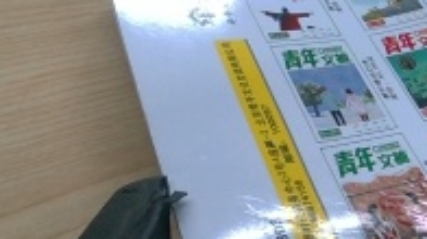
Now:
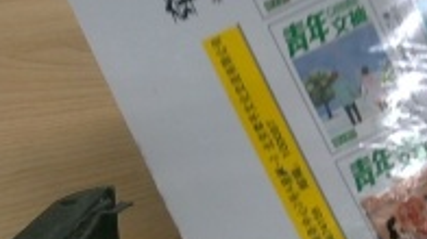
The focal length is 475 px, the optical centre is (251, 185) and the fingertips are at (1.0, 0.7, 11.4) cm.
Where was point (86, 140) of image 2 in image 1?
[106, 43]
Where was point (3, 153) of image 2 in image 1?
[21, 57]
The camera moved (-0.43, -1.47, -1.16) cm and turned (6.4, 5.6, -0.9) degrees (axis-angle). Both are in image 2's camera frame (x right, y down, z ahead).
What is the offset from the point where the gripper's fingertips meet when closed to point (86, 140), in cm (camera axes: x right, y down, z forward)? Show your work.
Same point in image 1: (106, 43)
Lens distortion: small
With the camera's turn undone = (106, 43) rotated by (-6.4, -5.6, 0.9) degrees = (60, 93)
Disparity in y = 93 - 140 = -47 px
Pixels from centre = 93 - 185 = -92 px
Depth = (focal length * move down - pixels from centre * move ahead) / disparity = (475 * (-1.47) - (-92) * (-1.16)) / (-47) = (-698.25 - 106.72) / (-47) = -804.97 / (-47) = 17.1 cm
Right of the camera = (x - centre x) * depth / focal length = (86 - 251) * 17.1 / 475 = -5.9 cm
Down from the camera = (y - centre y) * depth / focal length = (140 - 185) * 17.1 / 475 = -1.6 cm
Offset = (right, down, depth) - fingertips = (-5.9, -1.6, 17.1) - (1.0, 0.7, 11.4) = (-6.9, -2.3, 5.7) cm
Between the fingers? no
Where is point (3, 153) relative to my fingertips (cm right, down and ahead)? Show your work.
Same point in image 1: (21, 57)
Lens distortion: small
With the camera's turn undone = (21, 57) rotated by (-6.4, -5.6, 0.9) degrees = (-31, 103)
Disparity in y = 103 - 153 = -50 px
Pixels from centre = 103 - 185 = -82 px
Depth = (focal length * move down - pixels from centre * move ahead) / disparity = (475 * (-1.47) - (-82) * (-1.16)) / (-50) = (-698.25 - 95.12) / (-50) = -793.37 / (-50) = 15.9 cm
Right of the camera = (x - centre x) * depth / focal length = (3 - 251) * 15.9 / 475 = -8.3 cm
Down from the camera = (y - centre y) * depth / focal length = (153 - 185) * 15.9 / 475 = -1.1 cm
Offset = (right, down, depth) - fingertips = (-8.3, -1.1, 15.9) - (1.0, 0.7, 11.4) = (-9.3, -1.8, 4.5) cm
Between the fingers? no
